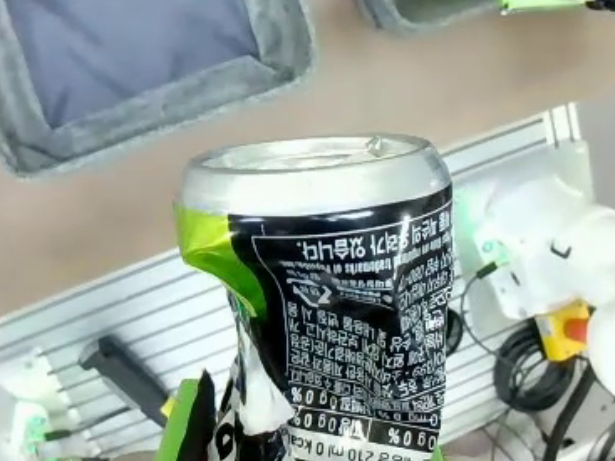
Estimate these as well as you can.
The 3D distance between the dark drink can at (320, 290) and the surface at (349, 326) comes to 0.8 centimetres.
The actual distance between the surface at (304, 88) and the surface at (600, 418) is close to 77.1 centimetres.
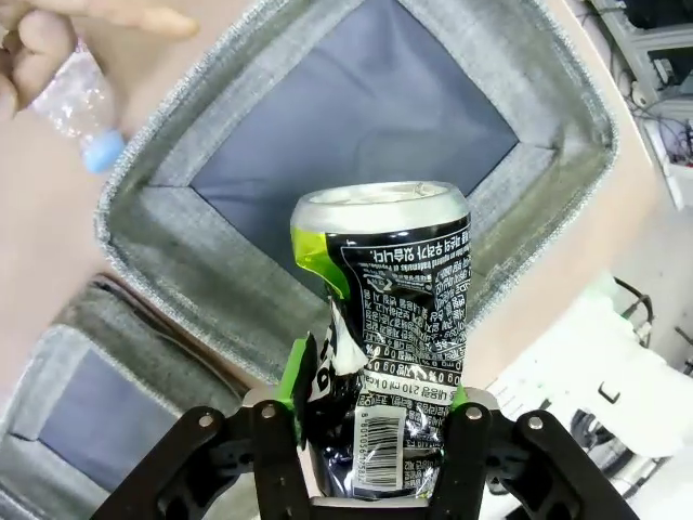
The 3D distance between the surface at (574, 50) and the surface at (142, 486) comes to 29.7 centimetres.
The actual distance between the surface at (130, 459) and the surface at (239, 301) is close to 24.3 centimetres.
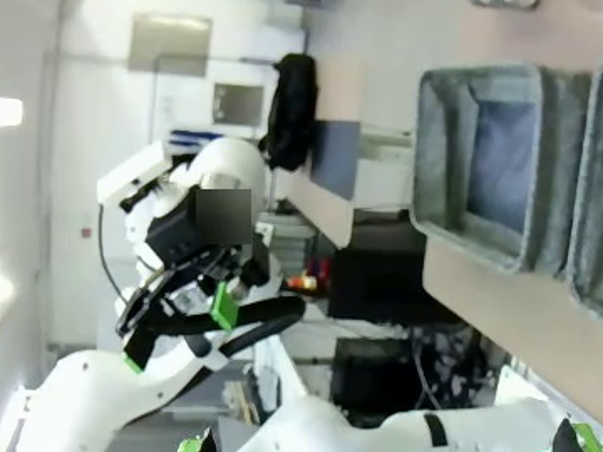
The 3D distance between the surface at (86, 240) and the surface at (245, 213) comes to 573.4 centimetres.
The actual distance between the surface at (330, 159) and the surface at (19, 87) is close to 342.1 centimetres.
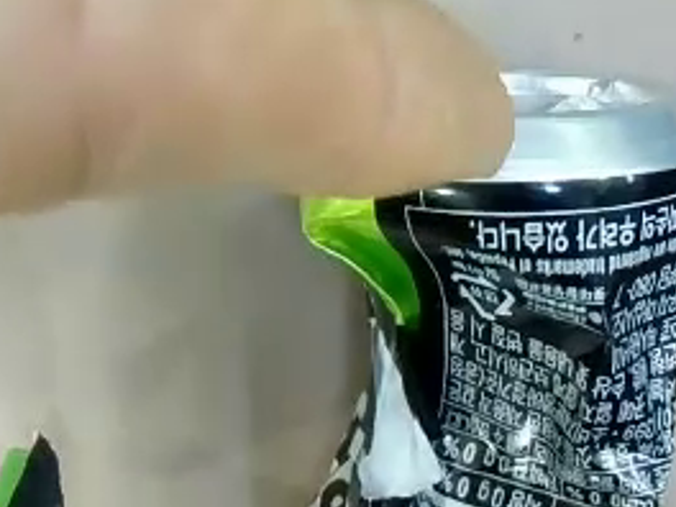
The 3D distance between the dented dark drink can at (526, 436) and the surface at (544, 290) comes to 1.8 centimetres.
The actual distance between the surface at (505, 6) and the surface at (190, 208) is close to 5.8 centimetres.
